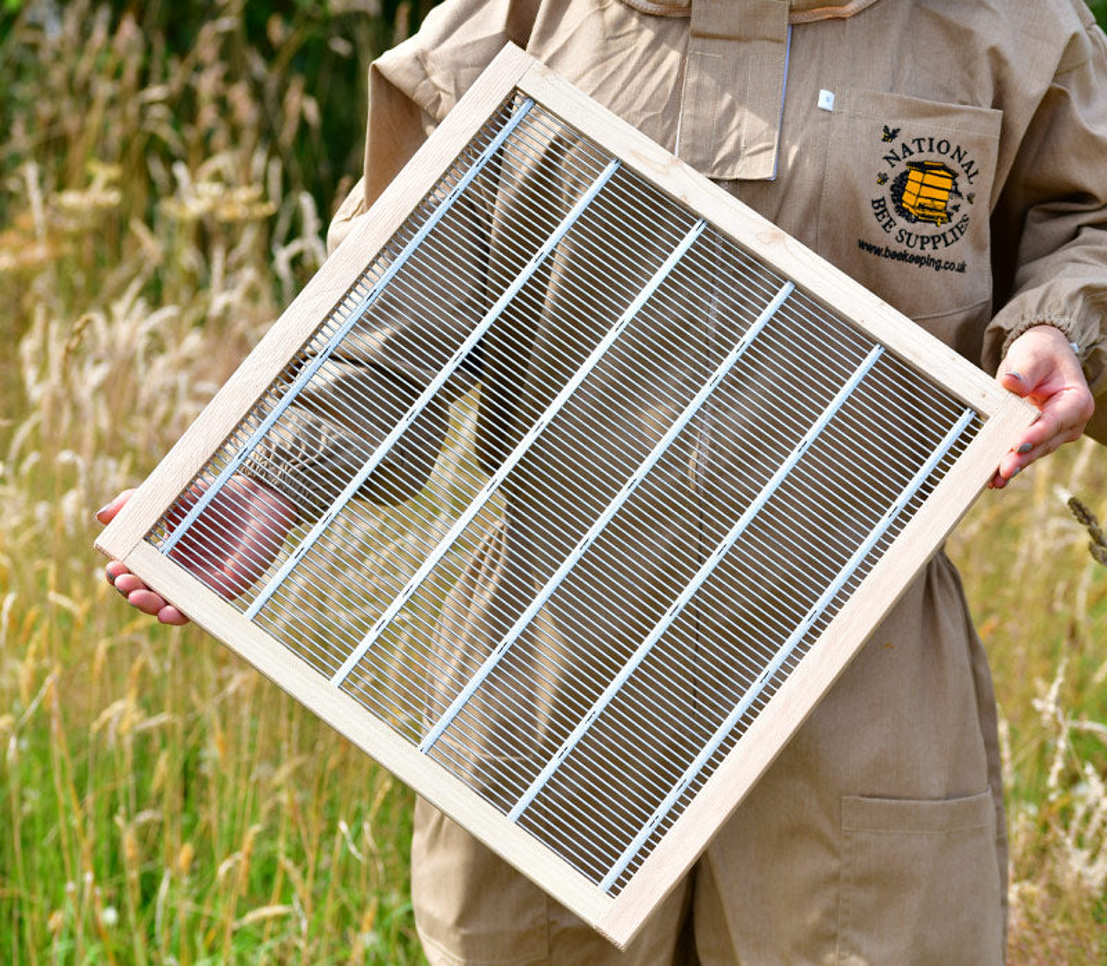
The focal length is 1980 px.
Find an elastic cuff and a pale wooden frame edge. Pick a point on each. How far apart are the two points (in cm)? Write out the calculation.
Elastic cuff: at (1052, 321), depth ≈ 146.7 cm
Pale wooden frame edge: at (318, 309), depth ≈ 142.7 cm
Offset in the image plane ≈ 53.7 cm
Depth offset = 146.7 - 142.7 = 4.0 cm
Distance = √(offset in the image plane² + depth offset²) = √(53.7² + 4.0²) = 53.8 cm
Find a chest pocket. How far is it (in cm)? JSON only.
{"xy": [912, 198], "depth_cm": 150.6}
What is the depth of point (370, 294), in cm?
143.8
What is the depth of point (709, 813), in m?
1.355
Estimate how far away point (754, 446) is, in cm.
145.6
